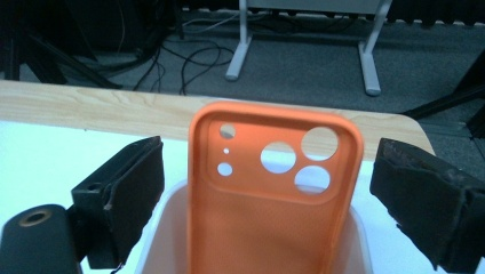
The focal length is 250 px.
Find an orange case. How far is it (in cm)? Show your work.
Location: (275, 188)
Endpoints: (188, 187), (354, 187)
Size in pixels = 354 − 188 = 166 px
Physical size ≈ 7.8 cm
Depth = focal length × physical size ÷ size in pixels = 250 × 7.8 ÷ 166 = 11.7 cm
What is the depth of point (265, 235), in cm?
13.2
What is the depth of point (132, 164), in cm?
7.3
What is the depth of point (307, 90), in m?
1.312
